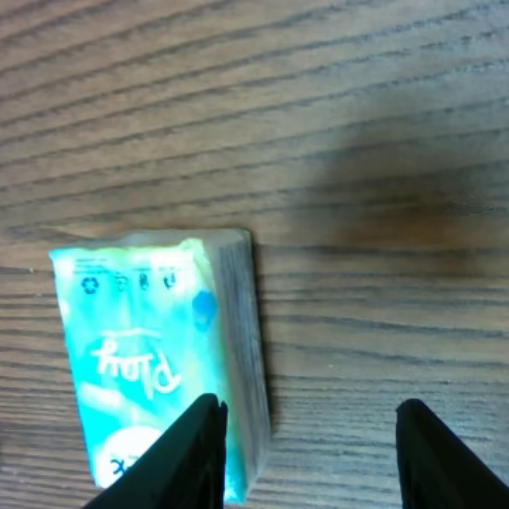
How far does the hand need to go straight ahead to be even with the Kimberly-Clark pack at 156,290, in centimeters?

The Kimberly-Clark pack at 156,290 is 2.7cm ahead.

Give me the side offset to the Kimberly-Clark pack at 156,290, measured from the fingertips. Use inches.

Probably 1.6in to the left.

